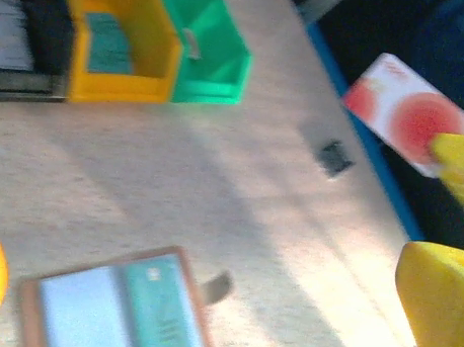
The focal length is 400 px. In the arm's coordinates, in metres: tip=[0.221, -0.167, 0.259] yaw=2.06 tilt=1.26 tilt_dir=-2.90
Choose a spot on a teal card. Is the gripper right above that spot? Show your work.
Teal card: pixel (159, 306)
Where the gripper would land: left of the image
Gap right in the image ≈ 0.138 m
Gap up in the image ≈ 0.060 m
Image right, in the arm's axes = (cos(yaw), sin(yaw)) = (cos(2.06), sin(2.06)) = (-0.470, 0.883)
Image up, in the arm's axes = (-sin(yaw), cos(yaw)) = (-0.883, -0.470)
Move = gap right * image right + gap up * image up = 0.138 * (-0.470, 0.883) + 0.060 * (-0.883, -0.470) = (-0.118, 0.094) m
Goal = tip + move = (0.221, -0.167) + (-0.118, 0.094) = (0.103, -0.073) m
Distance to move = sqrt((-0.118)^2 + 0.094^2) = 0.151 m
Lined up (within 0.02 m)? 0.151 >= 0.02, so no
